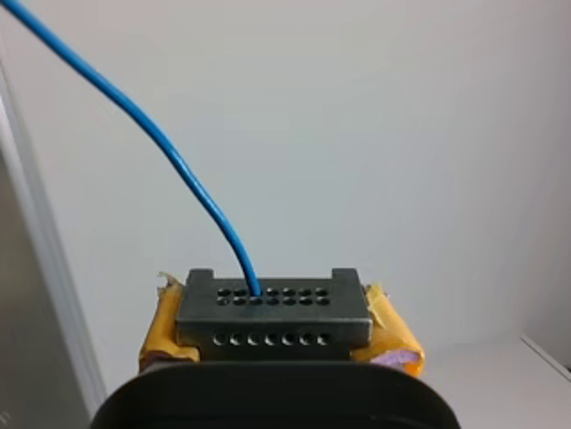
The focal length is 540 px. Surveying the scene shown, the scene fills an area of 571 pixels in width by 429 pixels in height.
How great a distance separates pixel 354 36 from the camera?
0.996 meters

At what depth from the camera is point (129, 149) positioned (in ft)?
2.832

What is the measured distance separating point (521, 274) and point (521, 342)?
0.686ft

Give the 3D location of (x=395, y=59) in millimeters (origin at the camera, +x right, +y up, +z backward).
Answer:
(209, 294, -1046)

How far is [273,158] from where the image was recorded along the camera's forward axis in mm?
1048

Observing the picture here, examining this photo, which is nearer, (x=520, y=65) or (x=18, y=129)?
(x=18, y=129)

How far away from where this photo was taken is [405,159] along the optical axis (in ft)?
3.791

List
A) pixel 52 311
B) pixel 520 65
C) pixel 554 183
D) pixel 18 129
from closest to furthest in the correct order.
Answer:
pixel 18 129 → pixel 52 311 → pixel 520 65 → pixel 554 183

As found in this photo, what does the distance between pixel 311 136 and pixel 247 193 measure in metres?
0.168

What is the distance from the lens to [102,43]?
85.1 centimetres

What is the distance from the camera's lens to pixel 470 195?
1255mm

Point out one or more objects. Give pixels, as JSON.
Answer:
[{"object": "blue cable", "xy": [177, 168]}]

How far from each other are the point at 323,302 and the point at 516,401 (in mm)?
1370

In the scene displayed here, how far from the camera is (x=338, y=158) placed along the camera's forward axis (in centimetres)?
109.7

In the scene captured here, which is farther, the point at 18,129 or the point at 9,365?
the point at 9,365

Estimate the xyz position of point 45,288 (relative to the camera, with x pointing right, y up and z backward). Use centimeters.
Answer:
(-13.7, -4.2, -30.2)

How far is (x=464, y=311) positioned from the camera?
141.2 centimetres

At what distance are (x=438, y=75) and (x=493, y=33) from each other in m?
0.133
